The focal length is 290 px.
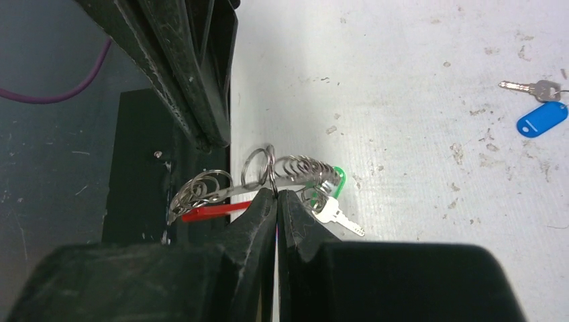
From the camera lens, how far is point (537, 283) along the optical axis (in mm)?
237

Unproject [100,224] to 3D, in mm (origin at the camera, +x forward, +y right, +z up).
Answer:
(304, -191, -67)

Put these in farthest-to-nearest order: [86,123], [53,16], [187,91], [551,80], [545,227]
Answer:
1. [53,16]
2. [86,123]
3. [551,80]
4. [545,227]
5. [187,91]

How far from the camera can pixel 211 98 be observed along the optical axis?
12.4cm

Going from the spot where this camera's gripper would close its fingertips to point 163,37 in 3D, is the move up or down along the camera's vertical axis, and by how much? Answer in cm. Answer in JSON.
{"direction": "up", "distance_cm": 6.4}

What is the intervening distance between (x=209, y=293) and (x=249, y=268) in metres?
0.023

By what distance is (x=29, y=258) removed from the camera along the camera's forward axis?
0.304 metres

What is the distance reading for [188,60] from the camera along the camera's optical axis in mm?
113

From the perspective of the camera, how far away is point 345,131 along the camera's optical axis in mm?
302

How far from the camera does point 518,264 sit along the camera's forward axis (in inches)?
9.57

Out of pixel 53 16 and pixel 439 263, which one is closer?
pixel 439 263

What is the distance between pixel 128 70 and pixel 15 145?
163mm

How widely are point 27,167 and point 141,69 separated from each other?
1.093ft

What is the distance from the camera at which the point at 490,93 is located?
0.293m

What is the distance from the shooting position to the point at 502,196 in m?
0.261

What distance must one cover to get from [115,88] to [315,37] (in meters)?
0.252

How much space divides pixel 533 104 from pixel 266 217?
319 mm

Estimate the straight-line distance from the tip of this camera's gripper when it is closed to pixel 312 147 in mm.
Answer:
158

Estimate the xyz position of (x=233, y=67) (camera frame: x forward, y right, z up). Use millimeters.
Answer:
(346, -59, 111)

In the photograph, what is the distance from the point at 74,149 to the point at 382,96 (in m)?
0.356

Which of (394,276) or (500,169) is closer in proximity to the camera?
(394,276)

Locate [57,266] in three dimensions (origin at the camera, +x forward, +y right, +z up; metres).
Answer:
(0.032, -0.025, -0.012)

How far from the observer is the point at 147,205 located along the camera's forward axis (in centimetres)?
30.3

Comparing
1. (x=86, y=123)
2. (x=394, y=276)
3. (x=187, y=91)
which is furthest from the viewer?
(x=86, y=123)

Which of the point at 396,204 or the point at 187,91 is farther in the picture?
the point at 396,204

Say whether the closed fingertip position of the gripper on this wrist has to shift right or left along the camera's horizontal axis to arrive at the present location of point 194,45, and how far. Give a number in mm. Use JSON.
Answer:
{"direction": "left", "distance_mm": 33}

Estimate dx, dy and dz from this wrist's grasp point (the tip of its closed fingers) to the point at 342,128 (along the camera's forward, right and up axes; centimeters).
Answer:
(15.3, 6.5, 5.2)
